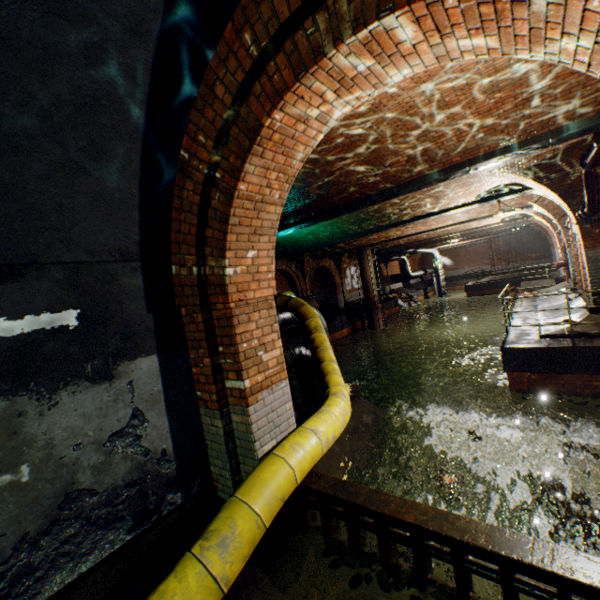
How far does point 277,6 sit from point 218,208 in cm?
153

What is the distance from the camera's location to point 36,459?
2.29m

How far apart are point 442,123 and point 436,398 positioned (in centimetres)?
1663

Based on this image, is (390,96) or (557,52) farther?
(390,96)

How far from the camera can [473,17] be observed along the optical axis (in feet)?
5.57

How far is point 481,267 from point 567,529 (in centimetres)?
4379

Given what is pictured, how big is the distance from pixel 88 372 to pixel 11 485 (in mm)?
871

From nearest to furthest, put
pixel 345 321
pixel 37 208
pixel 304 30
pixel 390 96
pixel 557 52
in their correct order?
1. pixel 557 52
2. pixel 304 30
3. pixel 37 208
4. pixel 390 96
5. pixel 345 321

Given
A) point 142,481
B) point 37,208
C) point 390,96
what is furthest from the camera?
point 390,96

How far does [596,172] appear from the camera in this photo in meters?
7.64

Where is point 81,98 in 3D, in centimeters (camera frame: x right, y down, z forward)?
(-155, -143, 213)

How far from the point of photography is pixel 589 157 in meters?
6.33

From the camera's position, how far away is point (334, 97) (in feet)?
8.02

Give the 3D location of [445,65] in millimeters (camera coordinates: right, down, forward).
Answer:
(1678, -2703, 3453)

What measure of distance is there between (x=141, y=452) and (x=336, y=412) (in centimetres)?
219

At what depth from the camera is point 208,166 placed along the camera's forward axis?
2.70m

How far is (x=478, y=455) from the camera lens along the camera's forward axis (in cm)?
1159

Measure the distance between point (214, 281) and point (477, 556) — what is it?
3.04 m

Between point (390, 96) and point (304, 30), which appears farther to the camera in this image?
point (390, 96)

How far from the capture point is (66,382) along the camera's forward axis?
97.5 inches

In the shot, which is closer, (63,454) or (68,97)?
(68,97)

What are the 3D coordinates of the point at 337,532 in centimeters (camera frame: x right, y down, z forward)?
(37, 235, 302)

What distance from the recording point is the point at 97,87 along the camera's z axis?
7.05ft
